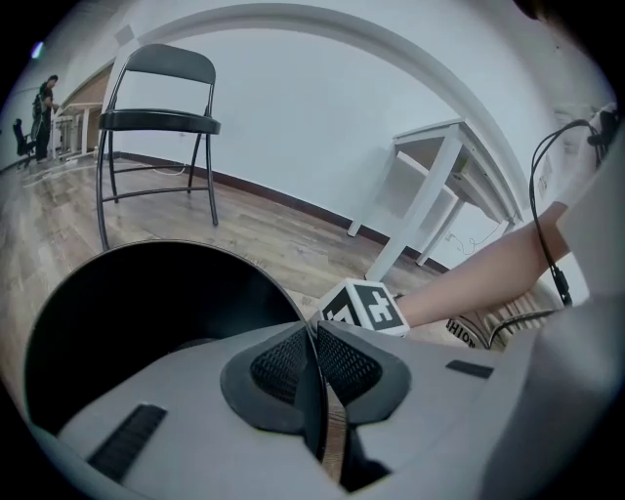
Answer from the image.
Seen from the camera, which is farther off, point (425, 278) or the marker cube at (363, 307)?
Point (425, 278)
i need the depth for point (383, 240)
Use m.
Approximately 1.209 m
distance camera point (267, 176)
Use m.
Approximately 1.044 m
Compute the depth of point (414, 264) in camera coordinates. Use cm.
Approximately 114.2 cm
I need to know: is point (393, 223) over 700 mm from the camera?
Yes
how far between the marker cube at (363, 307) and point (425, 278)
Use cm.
Approximately 120.2 cm
